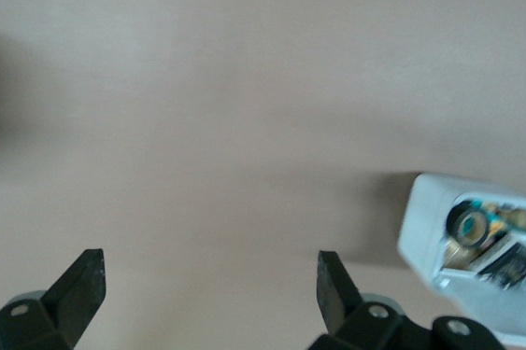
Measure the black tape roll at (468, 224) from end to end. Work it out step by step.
True size ~ 5.0 cm
Opposite edges: (454, 238), (482, 210)
Size in the image = sqrt((482 - 454)**2 + (238 - 210)**2) = 40 px
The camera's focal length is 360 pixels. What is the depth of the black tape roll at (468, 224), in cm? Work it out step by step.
Distance = focal length * true size / size in the image = 360 * 5.0 / 40 = 45.0 cm
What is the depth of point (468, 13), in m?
0.54
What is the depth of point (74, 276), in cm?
12.5
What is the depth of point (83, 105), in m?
0.56
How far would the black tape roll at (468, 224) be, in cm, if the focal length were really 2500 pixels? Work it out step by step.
Distance = focal length * true size / size in the image = 2500 * 5.0 / 40 = 312.5 cm
